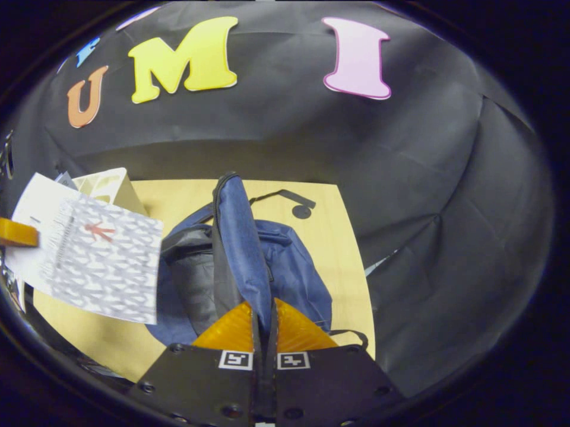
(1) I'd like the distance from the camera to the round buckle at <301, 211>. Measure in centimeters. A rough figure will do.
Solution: ~60 cm
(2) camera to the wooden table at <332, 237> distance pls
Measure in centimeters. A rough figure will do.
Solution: ~54 cm
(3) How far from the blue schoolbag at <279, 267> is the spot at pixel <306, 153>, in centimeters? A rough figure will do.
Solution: ~39 cm
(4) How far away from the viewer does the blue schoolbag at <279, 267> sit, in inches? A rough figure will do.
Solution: ~15 in
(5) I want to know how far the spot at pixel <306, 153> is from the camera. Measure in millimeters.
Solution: ~575 mm
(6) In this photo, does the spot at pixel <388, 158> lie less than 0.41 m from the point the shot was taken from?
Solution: Nope
